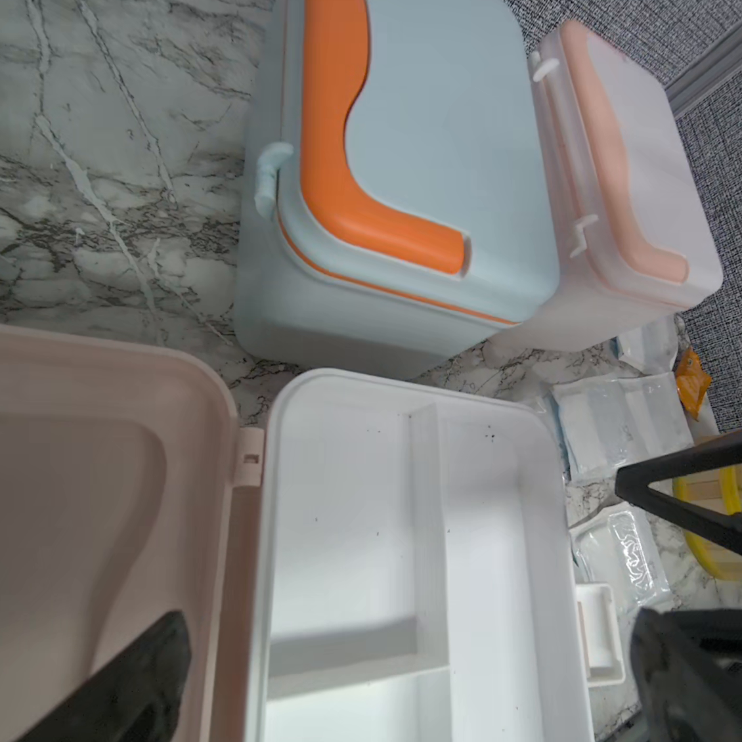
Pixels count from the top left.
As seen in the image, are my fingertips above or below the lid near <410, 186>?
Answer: Below
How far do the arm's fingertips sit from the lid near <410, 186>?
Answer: Approx. 16 centimetres
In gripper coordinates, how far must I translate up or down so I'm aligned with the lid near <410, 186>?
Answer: 7 centimetres up
